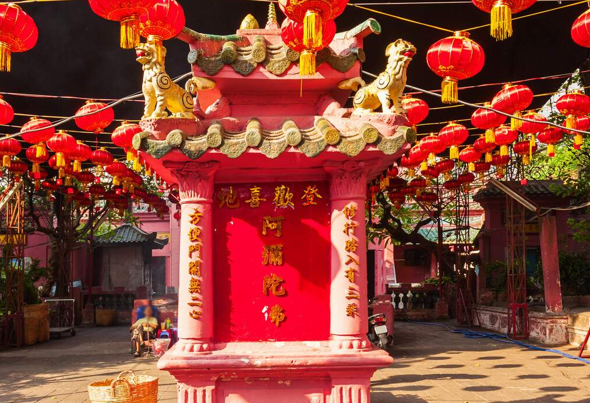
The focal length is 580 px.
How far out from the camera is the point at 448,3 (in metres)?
9.53

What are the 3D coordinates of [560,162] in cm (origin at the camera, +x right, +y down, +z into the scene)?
(1238, -177, 2706)

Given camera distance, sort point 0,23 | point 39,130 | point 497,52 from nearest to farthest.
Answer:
1. point 0,23
2. point 39,130
3. point 497,52

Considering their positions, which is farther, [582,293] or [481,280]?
[481,280]

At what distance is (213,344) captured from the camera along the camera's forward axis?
17.8ft

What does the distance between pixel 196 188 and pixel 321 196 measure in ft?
3.97

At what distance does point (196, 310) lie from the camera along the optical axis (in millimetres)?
5356

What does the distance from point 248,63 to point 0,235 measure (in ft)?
52.7

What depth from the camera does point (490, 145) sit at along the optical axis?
12.3m

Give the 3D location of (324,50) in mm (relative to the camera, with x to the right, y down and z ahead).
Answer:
(290, -1437, 5777)

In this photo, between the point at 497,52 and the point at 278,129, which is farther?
the point at 497,52

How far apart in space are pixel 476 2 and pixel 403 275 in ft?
98.2

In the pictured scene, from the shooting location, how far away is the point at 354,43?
231 inches

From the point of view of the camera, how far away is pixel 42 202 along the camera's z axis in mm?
25268

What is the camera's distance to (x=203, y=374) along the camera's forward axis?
5157 millimetres

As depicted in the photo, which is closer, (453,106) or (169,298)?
(453,106)

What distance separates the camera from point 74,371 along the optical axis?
13.0 metres

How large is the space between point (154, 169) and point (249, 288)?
1.59m

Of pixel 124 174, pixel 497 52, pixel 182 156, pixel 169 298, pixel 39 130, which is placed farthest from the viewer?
pixel 169 298

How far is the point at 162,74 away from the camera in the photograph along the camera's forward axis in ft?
18.0

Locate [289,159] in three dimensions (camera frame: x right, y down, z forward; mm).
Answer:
(-52, -377, 5432)

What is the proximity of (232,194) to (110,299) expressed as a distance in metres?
24.2

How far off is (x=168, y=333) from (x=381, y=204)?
12.8 meters
